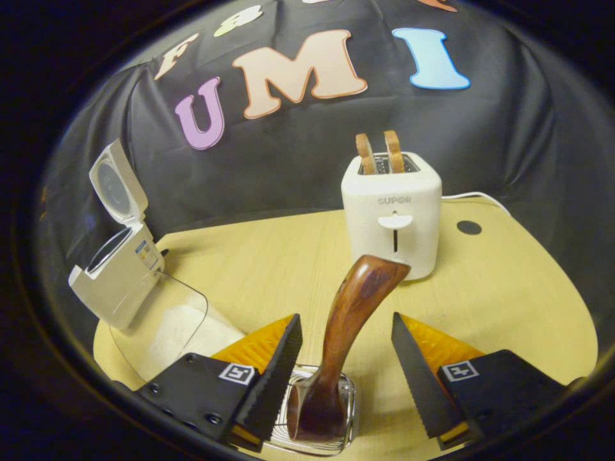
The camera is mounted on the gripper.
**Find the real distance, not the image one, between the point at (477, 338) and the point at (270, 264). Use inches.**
14.8 in.

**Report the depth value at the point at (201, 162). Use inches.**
25.6 in.

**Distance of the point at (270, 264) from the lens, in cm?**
39.7 cm.

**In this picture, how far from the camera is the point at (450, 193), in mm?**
475 mm.

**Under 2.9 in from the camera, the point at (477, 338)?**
No.

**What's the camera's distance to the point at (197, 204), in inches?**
28.6 in.

